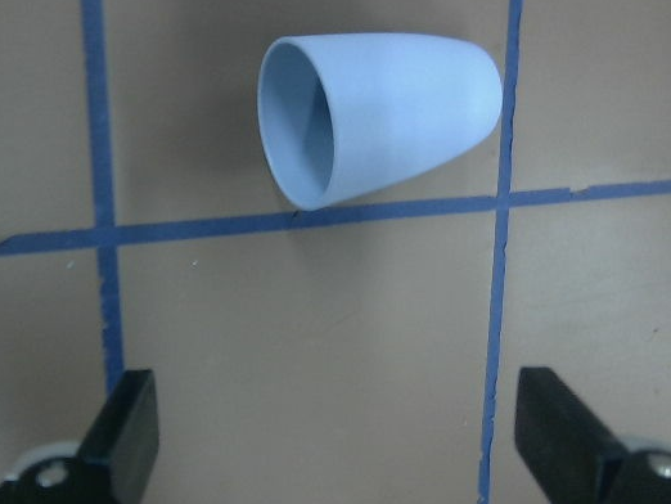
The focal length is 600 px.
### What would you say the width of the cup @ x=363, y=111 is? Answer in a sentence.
Edge to edge, the cup @ x=363, y=111 spans 6.8 cm.

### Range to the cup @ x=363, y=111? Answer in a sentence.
The distance from the camera to the cup @ x=363, y=111 is 24.7 cm.

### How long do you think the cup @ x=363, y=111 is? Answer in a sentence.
The length of the cup @ x=363, y=111 is about 11.7 cm.

